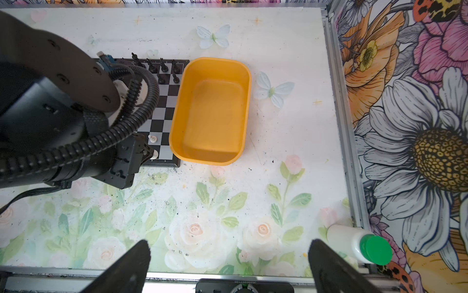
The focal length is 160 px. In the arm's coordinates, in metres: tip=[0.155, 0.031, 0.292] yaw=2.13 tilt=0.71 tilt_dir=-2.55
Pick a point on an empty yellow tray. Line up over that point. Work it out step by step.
Empty yellow tray: pixel (210, 162)
Where the gripper would land: (230, 211)
Error right in the image ≈ -0.041 m
Error up in the image ≈ 0.093 m
Image right, in the arm's axes = (cos(yaw), sin(yaw)) = (cos(2.13), sin(2.13)) = (-0.531, 0.848)
Image up, in the arm's axes = (-sin(yaw), cos(yaw)) = (-0.848, -0.531)
Move = error right × image right + error up × image up = -0.041 × (-0.531, 0.848) + 0.093 × (-0.848, -0.531) = (-0.057, -0.084) m
New position = tip + move = (0.155, 0.031) + (-0.057, -0.084) = (0.098, -0.053) m
Distance to move = √((-0.057)² + (-0.084)²) = 0.102 m
Lined up before moving (within 0.02 m)? 0.102 ≥ 0.02, so no
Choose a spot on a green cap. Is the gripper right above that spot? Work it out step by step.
Green cap: pixel (364, 247)
Where the gripper would land: (230, 211)
Error right in the image ≈ 0.214 m
Error up in the image ≈ -0.044 m
Image right, in the arm's axes = (cos(yaw), sin(yaw)) = (cos(2.13), sin(2.13)) = (-0.531, 0.848)
Image up, in the arm's axes = (-sin(yaw), cos(yaw)) = (-0.848, -0.531)
Move = error right × image right + error up × image up = 0.214 × (-0.531, 0.848) + (-0.044) × (-0.848, -0.531) = (-0.076, 0.205) m
New position = tip + move = (0.155, 0.031) + (-0.076, 0.205) = (0.079, 0.236) m
Distance to move = √((-0.076)² + 0.205²) = 0.219 m
Lined up (within 0.02 m)? 0.219 ≥ 0.02, so no
